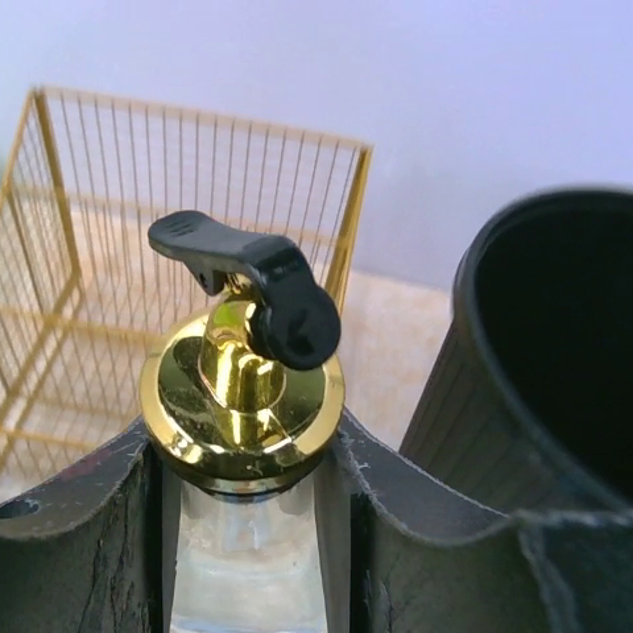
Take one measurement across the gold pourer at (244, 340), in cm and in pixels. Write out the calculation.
Physical span ≈ 4.3 cm
Endpoints: (236, 493), (250, 232)
Span in the image = sqrt((250 - 236)^2 + (493 - 232)^2) = 261 px
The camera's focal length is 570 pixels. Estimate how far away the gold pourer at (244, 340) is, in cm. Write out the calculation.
Distance = focal length * physical span / span in the image = 570 * 4.3 / 261 = 9.4 cm
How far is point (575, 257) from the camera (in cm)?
37.1
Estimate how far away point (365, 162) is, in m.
0.427
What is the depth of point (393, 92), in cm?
51.3
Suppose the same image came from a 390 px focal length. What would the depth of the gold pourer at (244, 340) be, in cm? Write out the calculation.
Distance = focal length * physical span / span in the image = 390 * 4.3 / 261 = 6.4 cm
